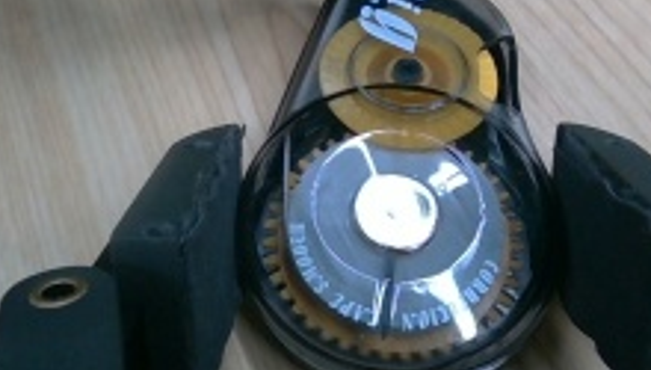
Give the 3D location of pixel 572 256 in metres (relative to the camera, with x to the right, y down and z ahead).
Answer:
(0.032, 0.009, 0.084)

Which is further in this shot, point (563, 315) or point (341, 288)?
point (563, 315)

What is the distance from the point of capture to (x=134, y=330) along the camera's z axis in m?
0.07

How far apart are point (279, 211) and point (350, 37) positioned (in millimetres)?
30

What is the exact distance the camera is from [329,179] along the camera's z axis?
3.43 inches

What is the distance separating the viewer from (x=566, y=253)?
8.5 centimetres

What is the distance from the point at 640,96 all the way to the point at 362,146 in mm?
65

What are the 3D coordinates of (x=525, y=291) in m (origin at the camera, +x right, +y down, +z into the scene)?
(0.025, 0.013, 0.082)

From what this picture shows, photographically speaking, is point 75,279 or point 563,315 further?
point 563,315

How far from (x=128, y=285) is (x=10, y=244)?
2.24 inches

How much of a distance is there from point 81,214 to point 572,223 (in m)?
0.08

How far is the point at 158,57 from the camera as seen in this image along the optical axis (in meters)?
0.13

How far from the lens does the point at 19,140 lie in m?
0.12

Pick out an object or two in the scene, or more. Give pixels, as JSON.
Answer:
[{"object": "clear correction tape dispenser", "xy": [392, 96]}]

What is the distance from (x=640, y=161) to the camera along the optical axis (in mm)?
78

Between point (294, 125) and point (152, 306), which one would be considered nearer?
point (152, 306)

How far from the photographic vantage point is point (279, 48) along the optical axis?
0.427 feet

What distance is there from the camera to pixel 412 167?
8.8 centimetres
